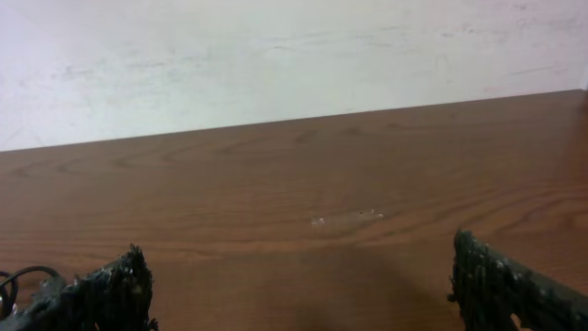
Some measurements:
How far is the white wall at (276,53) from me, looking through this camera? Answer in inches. Approximately 21.6 in.
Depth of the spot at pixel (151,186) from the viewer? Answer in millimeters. It's about 462 mm away.
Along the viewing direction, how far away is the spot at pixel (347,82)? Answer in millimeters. I'd estimate 577 mm.
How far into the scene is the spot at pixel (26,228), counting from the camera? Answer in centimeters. 40.5 cm, roughly.
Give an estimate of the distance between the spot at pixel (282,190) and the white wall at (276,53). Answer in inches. It comes to 10.7 in.
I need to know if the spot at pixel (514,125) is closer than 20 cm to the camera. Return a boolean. false
